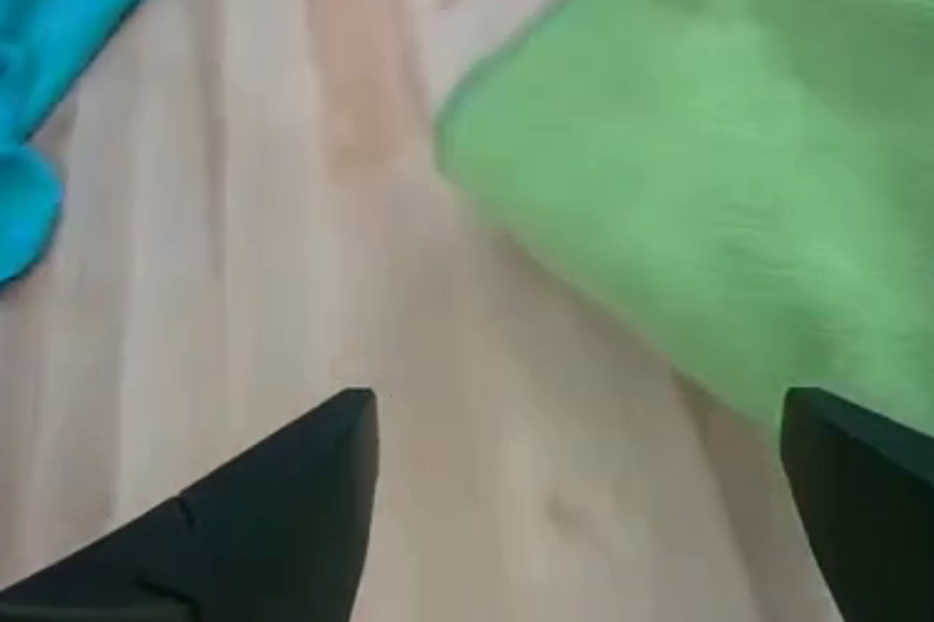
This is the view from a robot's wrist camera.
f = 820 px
Horizontally speaking, does the green towel @ [897, 161] need to move left or right to be in the middle of the image?
Left
Which side of the gripper jaws is the blue microfiber towel @ [16, 33] on in the image, right or left?
Left
Toward the green towel @ [897, 161]: does the blue microfiber towel @ [16, 33] go closer to the camera or farther from the camera?
Closer
I need the gripper to get closer to the green towel @ [897, 161]. In the image, should it go down or up?
Up
Direction in the image for moving the blue microfiber towel @ [16, 33] to the green towel @ [897, 161]? Answer up or down.
Down
